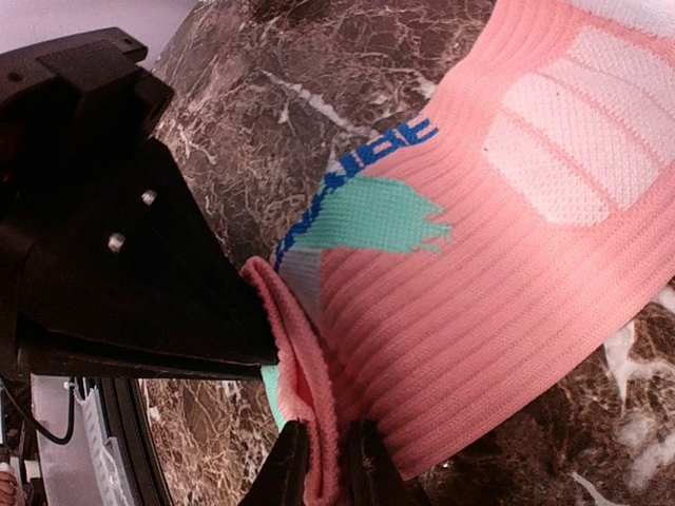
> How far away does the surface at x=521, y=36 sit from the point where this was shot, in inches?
3 in
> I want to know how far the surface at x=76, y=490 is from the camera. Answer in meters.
0.26 m
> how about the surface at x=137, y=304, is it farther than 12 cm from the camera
No
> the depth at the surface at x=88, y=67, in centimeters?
6 cm
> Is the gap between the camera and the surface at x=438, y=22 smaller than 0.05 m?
No
